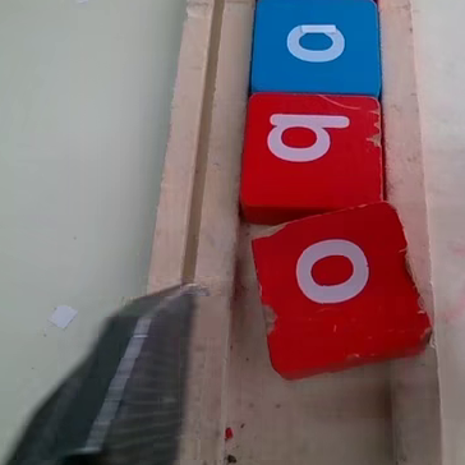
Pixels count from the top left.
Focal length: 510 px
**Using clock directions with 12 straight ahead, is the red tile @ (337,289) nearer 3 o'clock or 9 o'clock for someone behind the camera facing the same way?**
3 o'clock

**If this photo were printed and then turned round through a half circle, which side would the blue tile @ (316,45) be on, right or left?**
left

